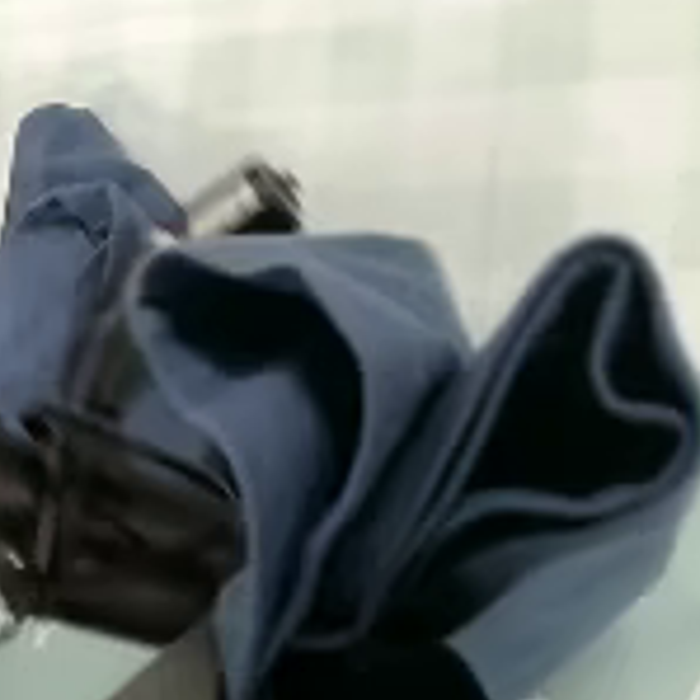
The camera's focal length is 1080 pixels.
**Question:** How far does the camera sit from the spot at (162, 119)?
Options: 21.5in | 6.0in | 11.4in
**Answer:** 21.5in

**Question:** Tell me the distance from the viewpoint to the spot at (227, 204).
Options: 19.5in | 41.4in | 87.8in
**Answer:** 19.5in

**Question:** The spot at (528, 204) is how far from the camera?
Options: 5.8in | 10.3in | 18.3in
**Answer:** 18.3in

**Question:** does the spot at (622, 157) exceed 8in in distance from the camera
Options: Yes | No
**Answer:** Yes

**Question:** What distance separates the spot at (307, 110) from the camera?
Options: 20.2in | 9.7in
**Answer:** 20.2in

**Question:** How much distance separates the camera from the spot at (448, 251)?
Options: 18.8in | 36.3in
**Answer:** 18.8in

